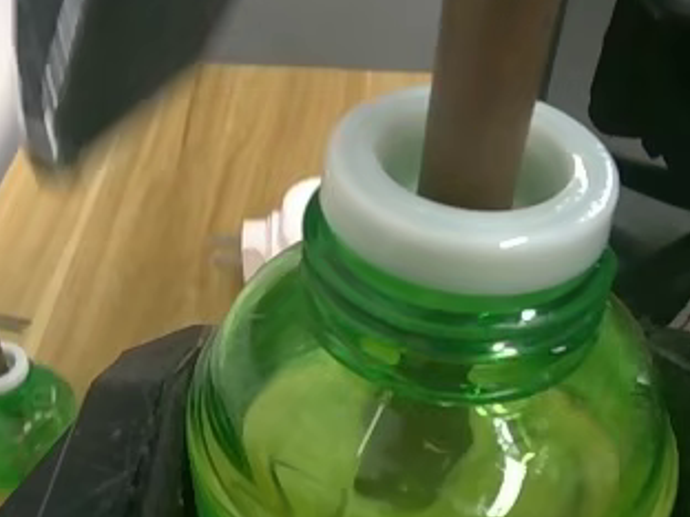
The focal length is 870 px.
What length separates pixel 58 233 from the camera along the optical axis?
1.366 feet

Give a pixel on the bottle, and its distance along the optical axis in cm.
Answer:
(436, 500), 6.5 cm

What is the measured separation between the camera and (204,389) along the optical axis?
2.91 inches

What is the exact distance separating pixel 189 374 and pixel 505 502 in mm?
29

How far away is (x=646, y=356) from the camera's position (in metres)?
0.07

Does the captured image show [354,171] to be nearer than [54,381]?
Yes

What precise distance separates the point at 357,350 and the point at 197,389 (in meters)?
0.02

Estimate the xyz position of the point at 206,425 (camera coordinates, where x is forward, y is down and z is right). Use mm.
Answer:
(72, 14, -11)

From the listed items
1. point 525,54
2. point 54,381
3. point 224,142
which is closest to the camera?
point 525,54

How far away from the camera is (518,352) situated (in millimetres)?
64

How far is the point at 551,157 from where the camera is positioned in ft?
0.23

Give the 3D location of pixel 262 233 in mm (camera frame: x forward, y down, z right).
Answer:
(379, -11, -35)

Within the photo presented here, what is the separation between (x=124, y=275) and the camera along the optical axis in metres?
0.40

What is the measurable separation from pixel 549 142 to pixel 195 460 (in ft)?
0.13

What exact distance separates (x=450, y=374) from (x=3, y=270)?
0.37m

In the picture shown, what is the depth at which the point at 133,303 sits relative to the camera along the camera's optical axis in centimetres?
38.6

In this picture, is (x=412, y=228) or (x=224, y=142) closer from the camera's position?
(x=412, y=228)

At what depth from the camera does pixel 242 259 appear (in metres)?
0.38
